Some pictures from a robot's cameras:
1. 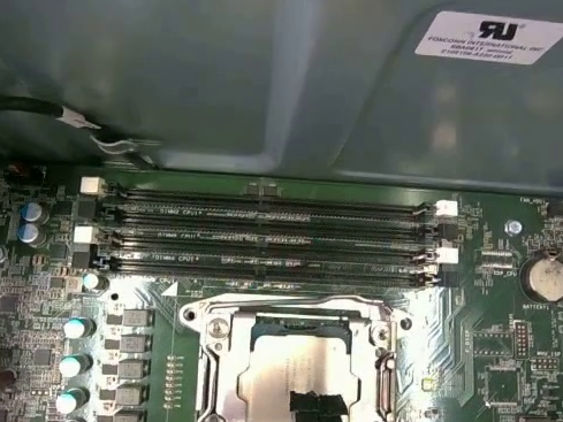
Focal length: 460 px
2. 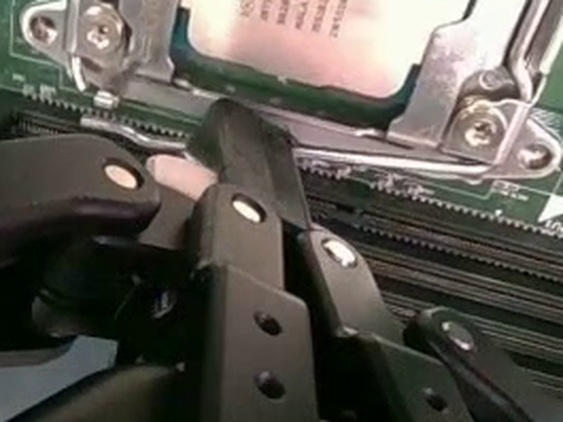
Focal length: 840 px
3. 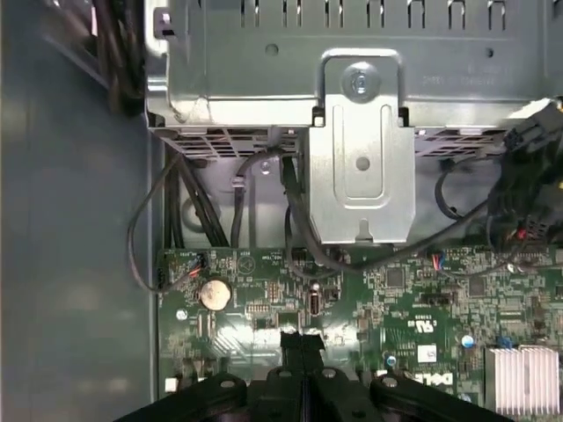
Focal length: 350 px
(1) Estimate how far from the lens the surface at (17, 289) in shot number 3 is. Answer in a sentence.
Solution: The distance between the camera and the surface at (17, 289) in shot number 3 comes out to 4.2 inches.
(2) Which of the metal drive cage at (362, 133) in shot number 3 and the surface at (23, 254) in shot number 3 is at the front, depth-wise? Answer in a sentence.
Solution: Between the metal drive cage at (362, 133) in shot number 3 and the surface at (23, 254) in shot number 3, the one that comes first in depth is the surface at (23, 254) in shot number 3.
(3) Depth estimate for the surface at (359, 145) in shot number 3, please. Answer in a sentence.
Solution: The z-distance from the camera to the surface at (359, 145) in shot number 3 is 6.3 inches.
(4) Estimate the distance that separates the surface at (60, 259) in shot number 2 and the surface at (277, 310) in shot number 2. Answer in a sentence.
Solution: The vector from the surface at (60, 259) in shot number 2 to the surface at (277, 310) in shot number 2 has a length of 1.1 inches.
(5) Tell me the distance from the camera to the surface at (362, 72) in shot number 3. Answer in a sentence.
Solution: Looking through the camera, the surface at (362, 72) in shot number 3 is about 6.3 inches away.
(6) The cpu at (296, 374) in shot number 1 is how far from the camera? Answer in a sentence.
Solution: The distance from the camera to the cpu at (296, 374) in shot number 1 is 7.3 inches.
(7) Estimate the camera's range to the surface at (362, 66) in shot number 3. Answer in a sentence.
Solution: Relative to the camera, the surface at (362, 66) in shot number 3 sits at a depth of 6.3 inches.
